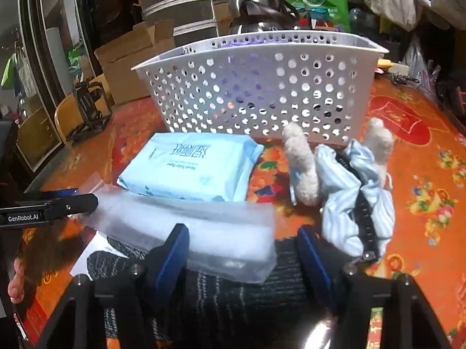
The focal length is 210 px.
How far does the white perforated basket lie from the point of view of this shot?
190 millimetres
Next: overall length of the white plush toy.
65 millimetres
Which of these two is further from the camera: the light blue tissue pack, the steel kettle?
the steel kettle
nearer the camera? the dark knitted cloth at (238, 292) or the white plush toy
the dark knitted cloth
Please report the distance between the lens and the striped blue cloth at (352, 196).
119 millimetres
